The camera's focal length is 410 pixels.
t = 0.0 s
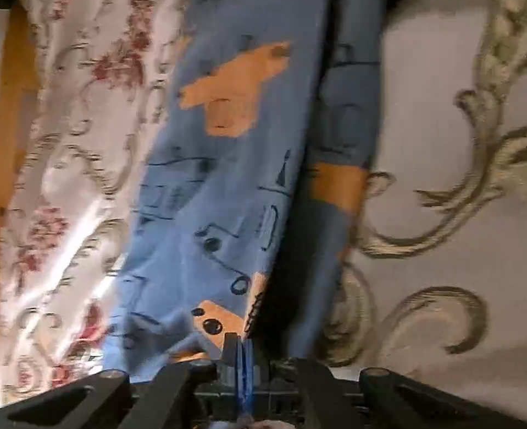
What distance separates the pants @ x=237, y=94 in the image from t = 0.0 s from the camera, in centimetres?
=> It's about 20.0 cm away.
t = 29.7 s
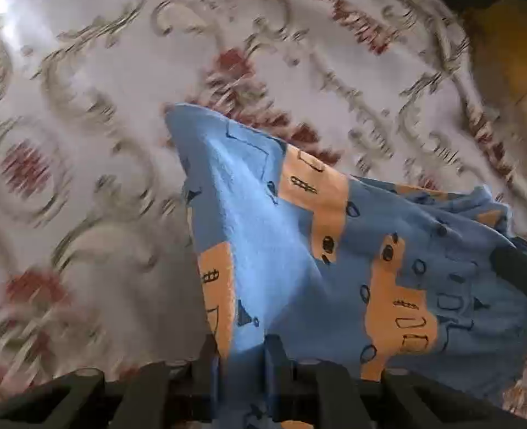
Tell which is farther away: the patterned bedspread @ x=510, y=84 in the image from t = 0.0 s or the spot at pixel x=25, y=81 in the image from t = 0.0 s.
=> Farther: the spot at pixel x=25, y=81 in the image from t = 0.0 s
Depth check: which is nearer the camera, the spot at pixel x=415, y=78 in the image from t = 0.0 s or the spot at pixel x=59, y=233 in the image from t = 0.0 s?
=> The spot at pixel x=415, y=78 in the image from t = 0.0 s, it seems.
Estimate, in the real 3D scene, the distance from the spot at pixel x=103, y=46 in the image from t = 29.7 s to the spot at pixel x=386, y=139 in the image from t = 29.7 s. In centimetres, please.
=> I'd say 30.3 cm.
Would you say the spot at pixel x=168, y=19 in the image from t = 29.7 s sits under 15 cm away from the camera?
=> no
